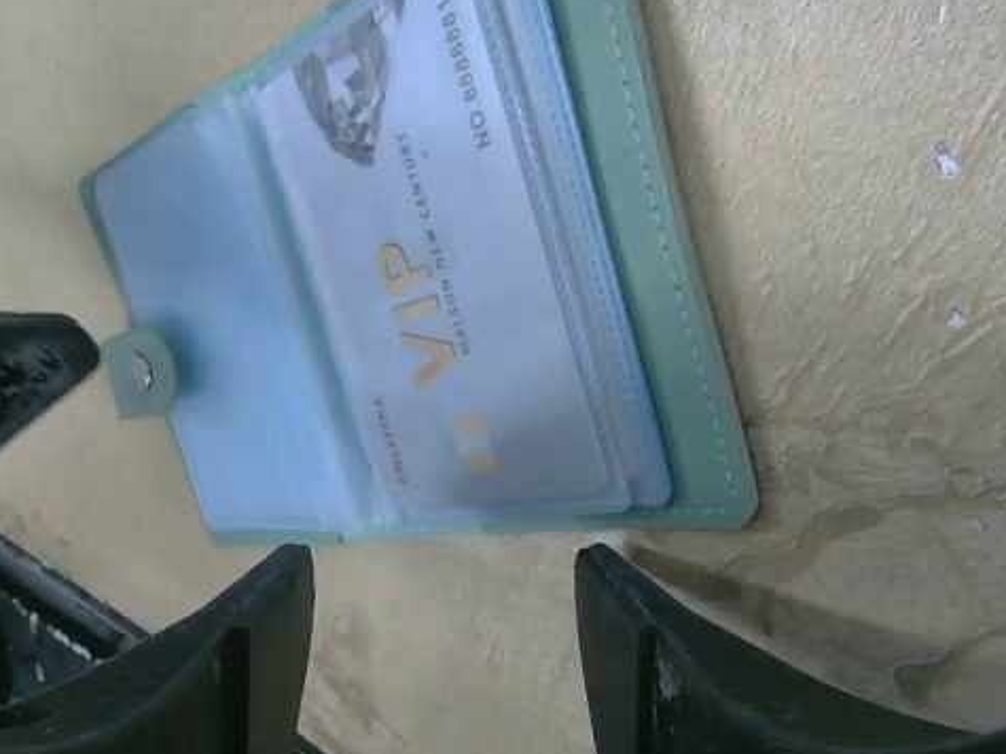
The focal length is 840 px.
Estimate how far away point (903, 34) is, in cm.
10.1
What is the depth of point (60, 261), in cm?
24.7
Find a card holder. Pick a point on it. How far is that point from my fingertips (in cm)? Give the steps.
Where the fingertips would meet: pixel (443, 563), depth: about 15.0 cm
Card holder: pixel (390, 272), depth: about 15.2 cm
Forward = object depth - fingertip depth = 15.2 - 15.0 = 0.2 cm
Right of the fingertips: about -1.0 cm
Down from the fingertips: about -5.3 cm
Straight-line distance = sqrt(forward^2 + right^2 + down^2) = sqrt(0.2^2 + (-1.0)^2 + (-5.3)^2) = 5.4 cm
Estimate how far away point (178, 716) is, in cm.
7.7
